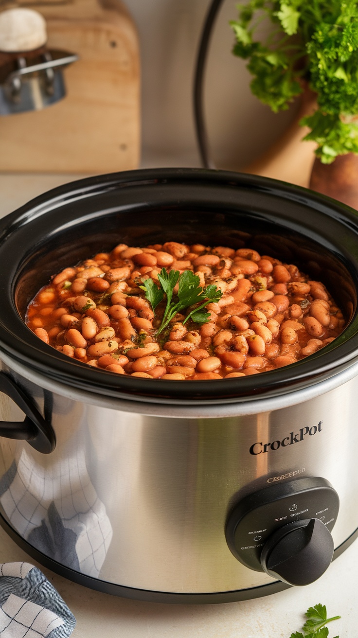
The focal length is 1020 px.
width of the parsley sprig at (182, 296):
57mm
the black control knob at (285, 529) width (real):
72mm
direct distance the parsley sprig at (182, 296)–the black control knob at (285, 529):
188mm
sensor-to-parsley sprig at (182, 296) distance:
731mm
